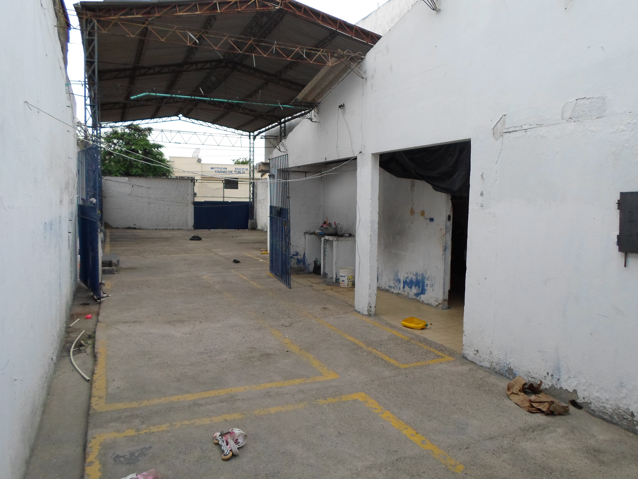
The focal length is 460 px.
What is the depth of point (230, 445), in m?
2.872
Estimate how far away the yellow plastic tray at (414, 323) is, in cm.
604.6
